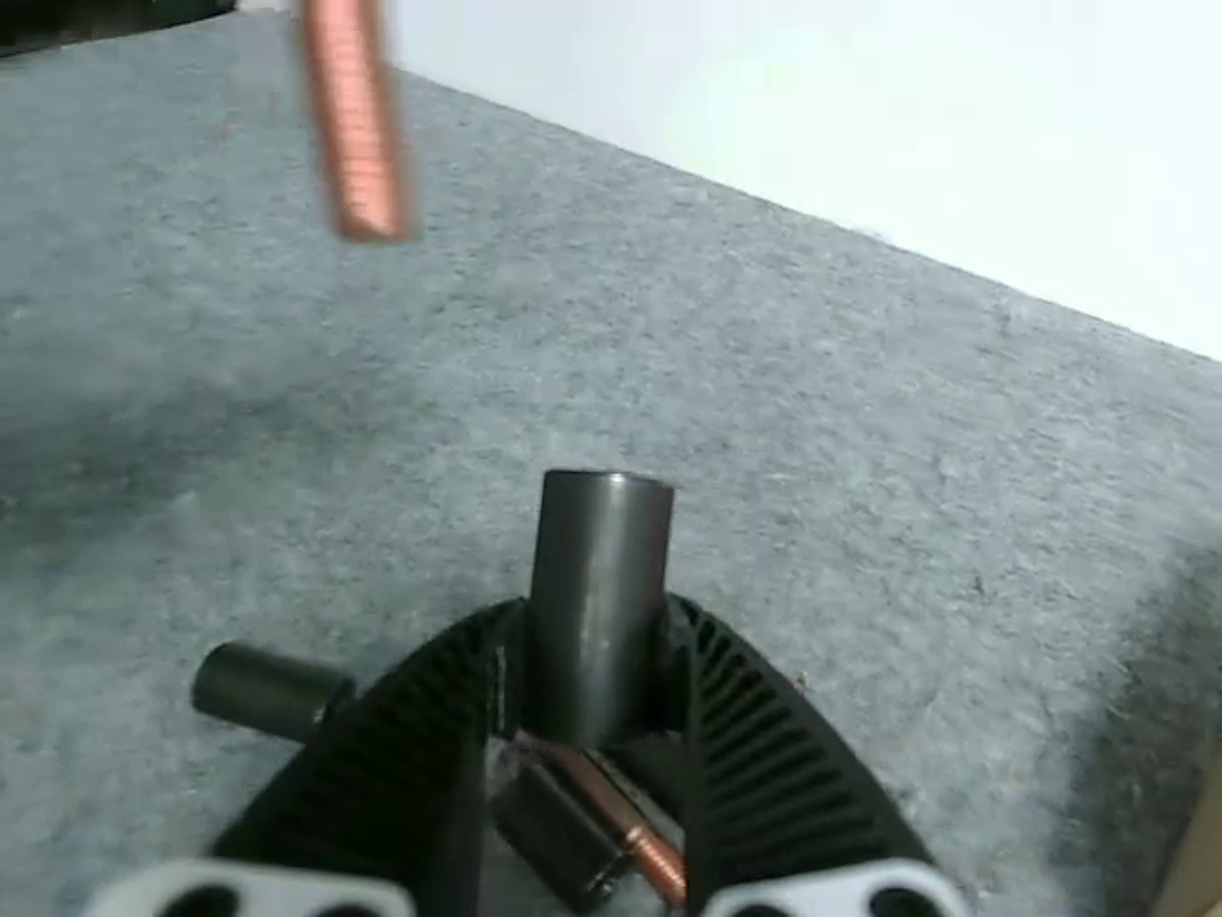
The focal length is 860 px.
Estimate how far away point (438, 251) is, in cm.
39.8
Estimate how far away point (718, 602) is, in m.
0.253
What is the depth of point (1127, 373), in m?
0.371
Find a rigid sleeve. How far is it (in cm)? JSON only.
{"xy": [598, 574], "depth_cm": 12.2}
